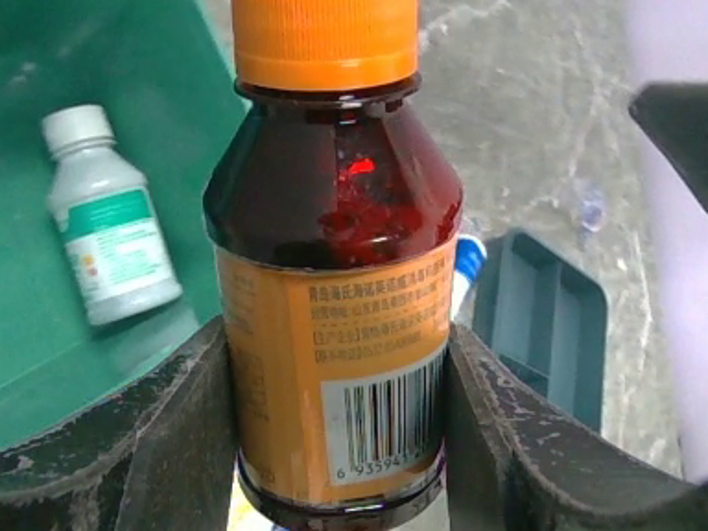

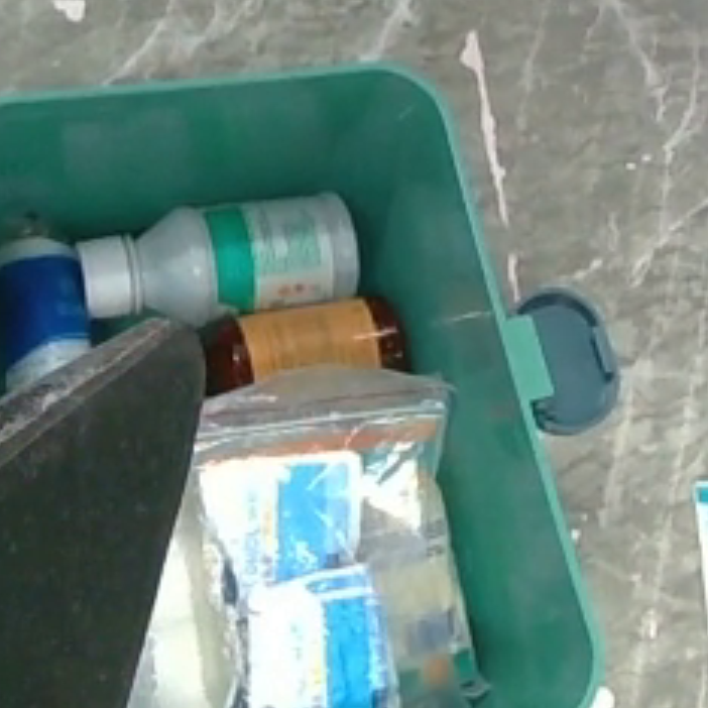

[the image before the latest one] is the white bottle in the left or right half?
left
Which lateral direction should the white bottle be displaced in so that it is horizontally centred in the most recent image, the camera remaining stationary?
right
